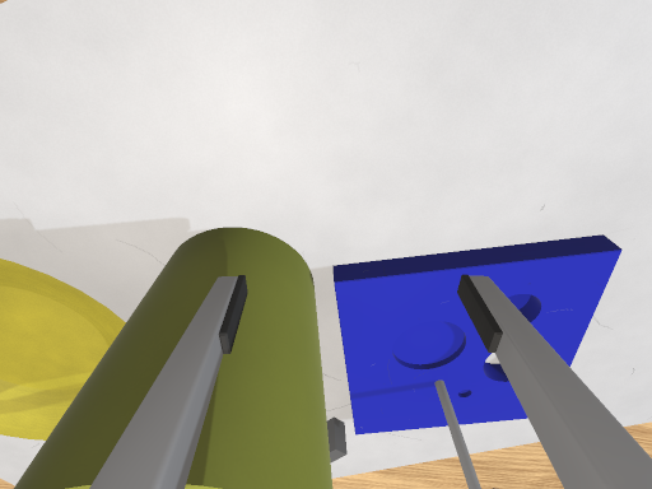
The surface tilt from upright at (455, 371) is 90°.
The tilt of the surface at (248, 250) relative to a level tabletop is 87°.
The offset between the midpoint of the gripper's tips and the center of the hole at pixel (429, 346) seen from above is 4 in.
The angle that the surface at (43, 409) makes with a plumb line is 64°.
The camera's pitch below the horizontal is 56°.
